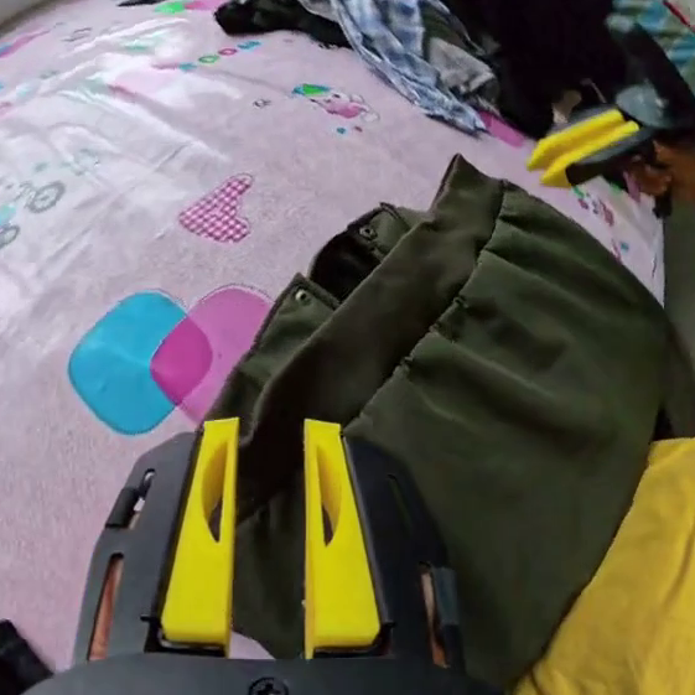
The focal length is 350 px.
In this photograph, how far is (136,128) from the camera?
1.310 ft

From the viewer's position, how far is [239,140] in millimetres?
416

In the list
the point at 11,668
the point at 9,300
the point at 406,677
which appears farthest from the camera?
the point at 9,300

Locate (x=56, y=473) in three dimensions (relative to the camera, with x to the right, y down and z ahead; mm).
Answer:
(-264, 105, 225)

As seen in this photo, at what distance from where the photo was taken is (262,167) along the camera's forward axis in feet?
1.319

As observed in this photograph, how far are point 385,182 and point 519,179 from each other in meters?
0.272

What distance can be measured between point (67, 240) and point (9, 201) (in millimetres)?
163

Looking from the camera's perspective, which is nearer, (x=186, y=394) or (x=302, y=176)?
(x=186, y=394)

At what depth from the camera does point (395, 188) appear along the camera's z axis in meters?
0.436

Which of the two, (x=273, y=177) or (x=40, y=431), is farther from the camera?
(x=273, y=177)

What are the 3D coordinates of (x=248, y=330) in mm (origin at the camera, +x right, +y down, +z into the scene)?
(-92, -18, 320)

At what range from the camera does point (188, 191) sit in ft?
1.209

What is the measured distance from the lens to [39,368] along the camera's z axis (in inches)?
10.03

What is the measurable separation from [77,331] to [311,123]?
41.5 cm

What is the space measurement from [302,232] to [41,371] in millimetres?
311

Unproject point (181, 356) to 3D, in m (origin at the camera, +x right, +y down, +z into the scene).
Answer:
(-0.151, 0.003, 0.296)

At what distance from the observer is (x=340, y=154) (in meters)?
0.440

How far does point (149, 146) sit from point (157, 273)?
0.221 meters

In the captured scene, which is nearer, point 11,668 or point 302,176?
point 11,668

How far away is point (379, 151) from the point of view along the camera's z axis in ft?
1.513

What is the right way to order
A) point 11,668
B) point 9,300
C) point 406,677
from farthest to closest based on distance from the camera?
point 9,300, point 11,668, point 406,677

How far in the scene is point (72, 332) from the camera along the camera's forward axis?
10.92 inches

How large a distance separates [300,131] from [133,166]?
0.739ft
